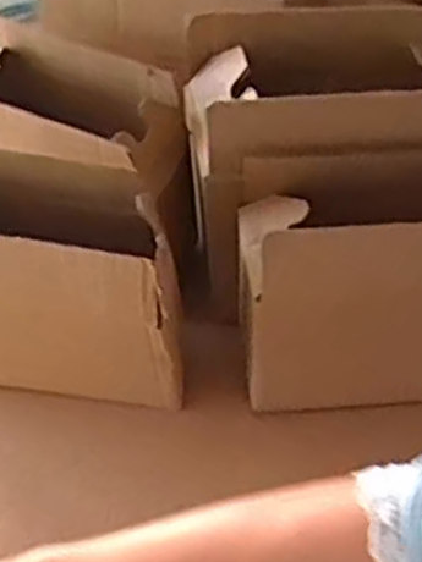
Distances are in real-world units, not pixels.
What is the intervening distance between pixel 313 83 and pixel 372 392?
0.292 meters

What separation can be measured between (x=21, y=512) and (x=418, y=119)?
0.415 meters

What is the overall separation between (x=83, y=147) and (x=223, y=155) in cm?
10.7

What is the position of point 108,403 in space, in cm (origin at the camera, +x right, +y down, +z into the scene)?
(-8.3, 10.1, 71.3)

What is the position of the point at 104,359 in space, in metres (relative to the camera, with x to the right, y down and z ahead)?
(-0.080, 0.061, 0.668)

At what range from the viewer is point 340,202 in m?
0.673

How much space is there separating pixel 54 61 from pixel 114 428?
31.8cm

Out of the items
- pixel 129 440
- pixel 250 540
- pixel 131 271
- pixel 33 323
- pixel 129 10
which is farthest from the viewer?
pixel 129 10

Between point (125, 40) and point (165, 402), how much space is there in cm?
33.8

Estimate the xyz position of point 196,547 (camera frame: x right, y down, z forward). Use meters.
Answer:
(-0.007, 0.123, 0.393)

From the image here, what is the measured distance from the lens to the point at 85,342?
0.655 m

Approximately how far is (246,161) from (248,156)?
16 mm

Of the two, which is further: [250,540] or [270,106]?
[270,106]

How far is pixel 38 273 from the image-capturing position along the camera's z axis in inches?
23.89

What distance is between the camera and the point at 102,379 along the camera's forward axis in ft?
2.263

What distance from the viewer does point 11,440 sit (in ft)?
2.290

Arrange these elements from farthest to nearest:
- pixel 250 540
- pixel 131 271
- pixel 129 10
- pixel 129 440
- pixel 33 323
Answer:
pixel 129 10 > pixel 129 440 > pixel 33 323 > pixel 131 271 > pixel 250 540

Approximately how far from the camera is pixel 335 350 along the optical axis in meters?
0.651

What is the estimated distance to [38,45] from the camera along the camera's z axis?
2.530 feet

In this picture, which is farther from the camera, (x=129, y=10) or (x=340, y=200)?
(x=129, y=10)

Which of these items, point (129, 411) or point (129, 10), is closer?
point (129, 411)

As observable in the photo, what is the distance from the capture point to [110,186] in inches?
25.16

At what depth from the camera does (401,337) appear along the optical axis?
0.639 meters
